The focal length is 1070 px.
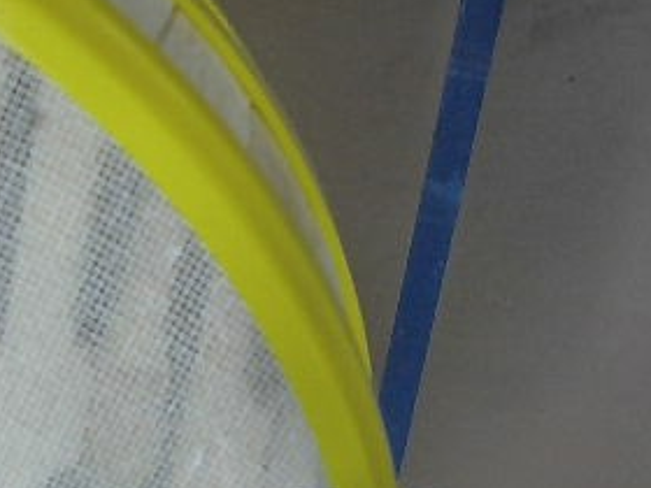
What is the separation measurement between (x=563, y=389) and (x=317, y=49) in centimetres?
11.4

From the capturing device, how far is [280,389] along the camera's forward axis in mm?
167

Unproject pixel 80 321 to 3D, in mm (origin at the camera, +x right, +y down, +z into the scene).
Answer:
(-39, 12, 171)

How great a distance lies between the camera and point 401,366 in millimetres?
283

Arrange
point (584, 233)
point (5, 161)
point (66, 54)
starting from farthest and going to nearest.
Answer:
point (584, 233) → point (5, 161) → point (66, 54)

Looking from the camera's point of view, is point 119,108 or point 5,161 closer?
point 119,108

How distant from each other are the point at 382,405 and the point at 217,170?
7.15 inches

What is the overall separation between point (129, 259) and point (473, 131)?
11.9 centimetres

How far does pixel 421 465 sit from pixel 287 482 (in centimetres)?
12.8

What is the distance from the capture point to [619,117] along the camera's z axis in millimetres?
262

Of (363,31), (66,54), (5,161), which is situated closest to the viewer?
(66,54)

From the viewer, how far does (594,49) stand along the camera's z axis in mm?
255

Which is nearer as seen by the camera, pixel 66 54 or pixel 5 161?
pixel 66 54

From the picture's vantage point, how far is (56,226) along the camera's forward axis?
164 mm

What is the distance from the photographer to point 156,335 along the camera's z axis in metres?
0.17

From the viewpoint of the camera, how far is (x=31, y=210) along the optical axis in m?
0.16

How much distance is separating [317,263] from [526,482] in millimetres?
195

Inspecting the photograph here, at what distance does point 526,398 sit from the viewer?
0.29 m

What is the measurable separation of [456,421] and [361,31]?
0.11 meters

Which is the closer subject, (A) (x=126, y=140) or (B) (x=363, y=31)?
(A) (x=126, y=140)

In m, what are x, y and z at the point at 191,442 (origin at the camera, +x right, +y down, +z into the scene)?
(-0.022, 0.032, 0.175)

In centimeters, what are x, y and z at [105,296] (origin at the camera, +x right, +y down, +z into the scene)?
(-3.4, 0.8, 16.9)

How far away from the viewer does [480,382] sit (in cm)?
28.7
